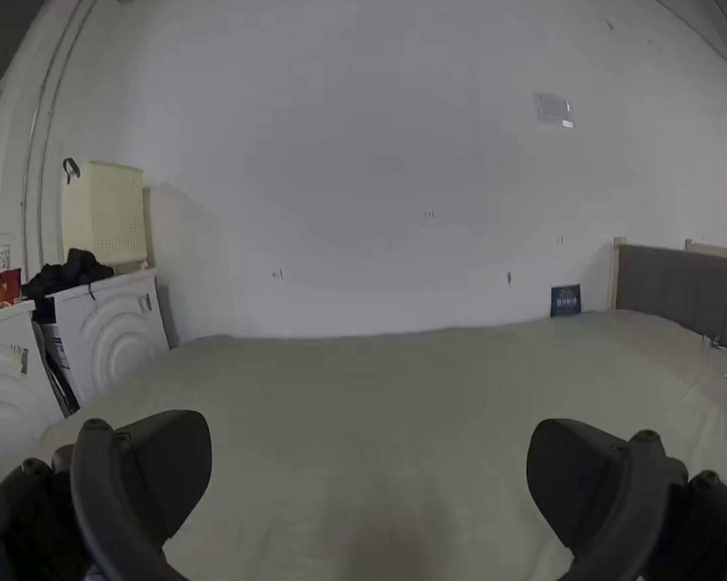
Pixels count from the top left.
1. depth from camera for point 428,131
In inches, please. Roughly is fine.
That's 40 inches.
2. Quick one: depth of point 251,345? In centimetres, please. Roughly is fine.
That's 105 centimetres.
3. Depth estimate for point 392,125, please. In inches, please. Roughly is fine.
Its depth is about 40 inches.
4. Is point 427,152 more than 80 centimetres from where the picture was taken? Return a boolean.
True
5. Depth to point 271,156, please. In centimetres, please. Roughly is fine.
Approximately 107 centimetres.
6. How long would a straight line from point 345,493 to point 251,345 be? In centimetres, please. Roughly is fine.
81 centimetres or so.
